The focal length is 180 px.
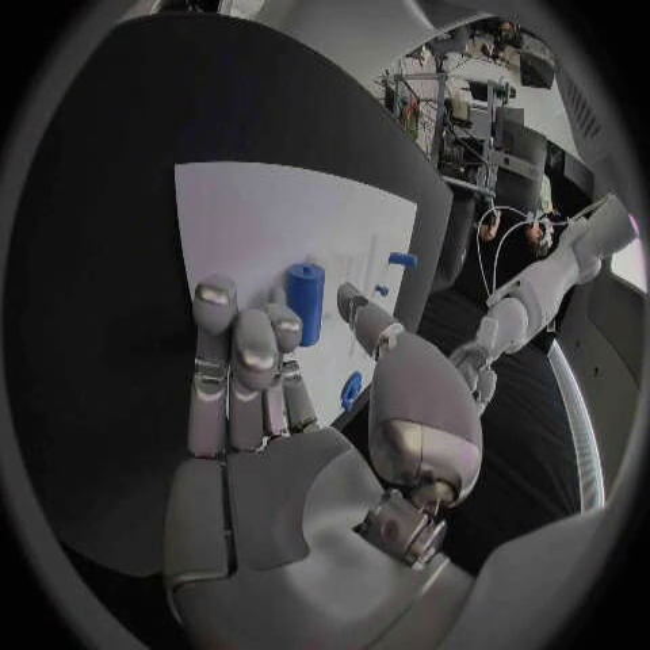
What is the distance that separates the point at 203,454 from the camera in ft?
0.22

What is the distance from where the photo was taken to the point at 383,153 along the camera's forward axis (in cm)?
18.4

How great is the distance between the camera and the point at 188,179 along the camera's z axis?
0.255ft

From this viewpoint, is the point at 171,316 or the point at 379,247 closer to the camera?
the point at 171,316

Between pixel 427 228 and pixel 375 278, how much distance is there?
0.26m

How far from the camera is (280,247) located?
0.14 m

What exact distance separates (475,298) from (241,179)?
328.6 cm

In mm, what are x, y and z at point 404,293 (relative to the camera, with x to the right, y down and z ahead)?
(205, -60, 414)

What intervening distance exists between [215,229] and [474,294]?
10.924 ft

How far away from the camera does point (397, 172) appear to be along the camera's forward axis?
0.713 feet

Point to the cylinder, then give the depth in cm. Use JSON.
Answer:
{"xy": [306, 299], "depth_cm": 14.7}

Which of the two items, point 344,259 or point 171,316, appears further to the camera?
point 344,259

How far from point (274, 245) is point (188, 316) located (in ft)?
0.26

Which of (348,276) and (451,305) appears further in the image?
(451,305)

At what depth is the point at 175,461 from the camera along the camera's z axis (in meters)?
0.14

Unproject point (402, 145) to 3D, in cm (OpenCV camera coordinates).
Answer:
(12.1, -20.7, 20.0)

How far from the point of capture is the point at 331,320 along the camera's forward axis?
0.734 ft

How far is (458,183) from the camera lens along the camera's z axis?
84.8cm
